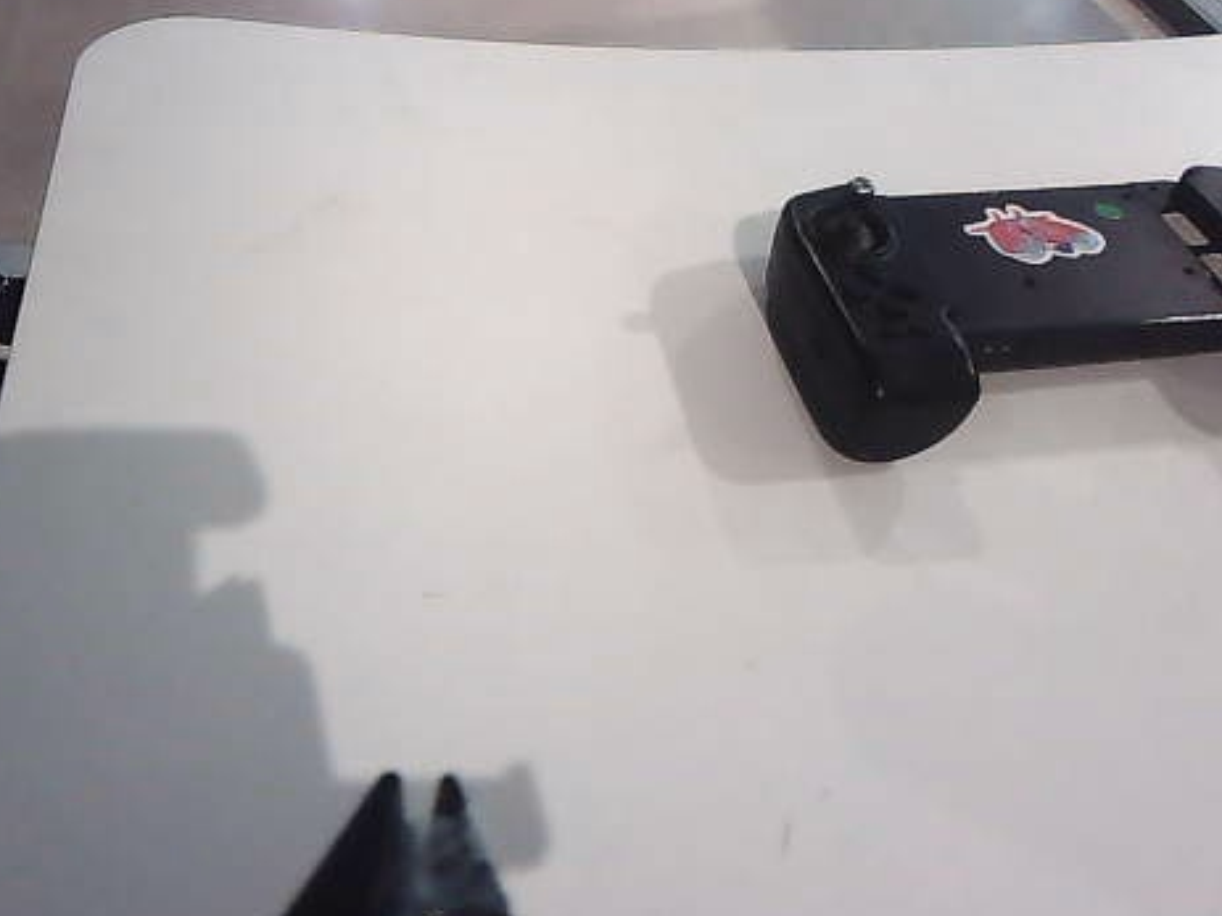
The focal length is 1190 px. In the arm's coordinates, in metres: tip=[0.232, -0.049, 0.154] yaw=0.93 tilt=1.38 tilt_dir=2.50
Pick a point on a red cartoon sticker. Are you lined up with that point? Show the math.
Red cartoon sticker: pixel (1020, 233)
Where the gripper would land, going straight down: below the picture
Error right in the picture ≈ 0.192 m
Error up in the picture ≈ 0.319 m
Picture right, in the arm's axes = (cos(yaw), sin(yaw)) = (cos(0.93), sin(0.93)) = (0.598, 0.802)
Picture up, in the arm's axes = (-sin(yaw), cos(yaw)) = (-0.802, 0.598)
Move = error right · picture right + error up · picture up = 0.192 · (0.598, 0.802) + 0.319 · (-0.802, 0.598) = (-0.141, 0.345) m
Goal = tip + move = (0.232, -0.049) + (-0.141, 0.345) = (0.091, 0.296) m
Distance to move = √((-0.141)² + 0.345²) = 0.373 m
Lined up (within 0.02 m)? 0.373 ≥ 0.02, so no
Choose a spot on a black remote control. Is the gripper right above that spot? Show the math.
Black remote control: pixel (896, 296)
Where the gripper would land, going straight down: below the picture
Error right in the picture ≈ 0.134 m
Error up in the picture ≈ 0.268 m
Picture right, in the arm's axes = (cos(yaw), sin(yaw)) = (cos(0.93), sin(0.93)) = (0.598, 0.802)
Picture up, in the arm's axes = (-sin(yaw), cos(yaw)) = (-0.802, 0.598)
Move = error right · picture right + error up · picture up = 0.134 · (0.598, 0.802) + 0.268 · (-0.802, 0.598) = (-0.135, 0.268) m
Goal = tip + move = (0.232, -0.049) + (-0.135, 0.268) = (0.097, 0.219) m
Distance to move = √((-0.135)² + 0.268²) = 0.300 m
Lined up (within 0.02 m)? 0.300 ≥ 0.02, so no
